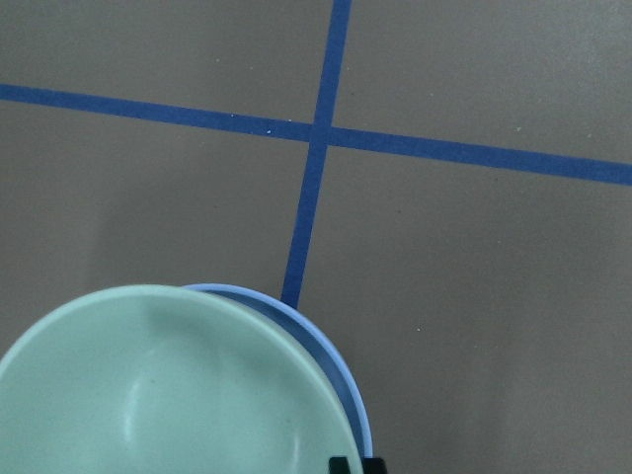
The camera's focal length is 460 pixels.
Please identify which of the green bowl located at <167, 395> and the spot at <308, 161> is nearest the camera.
Answer: green bowl located at <167, 395>
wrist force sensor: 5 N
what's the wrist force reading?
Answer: The wrist force sensor reads 5 N.
Find the distance between the spot at <492, 358> and the green bowl located at <167, 395>. [centimetres]
Answer: 15.3
I'd like the distance from the camera to the spot at <455, 263>. [centimetres]
Answer: 22.8
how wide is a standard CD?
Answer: A standard CD is 12 cm across.
Please tell me the depth of the spot at <95, 257> as seen from the camera. [centimetres]
Answer: 26.8
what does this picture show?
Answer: A close view of a pale green round item overlapping a blue one, above a gray surface with blue lines.
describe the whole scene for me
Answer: A pale mint-green round item fills the lower left, partly covering a blue round item behind it. They're over a dark gray surface marked with crossing blue lines. The right side of the surface is mostly clear, with a small dark shape at the bottom edge.
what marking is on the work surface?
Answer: crossing blue lines
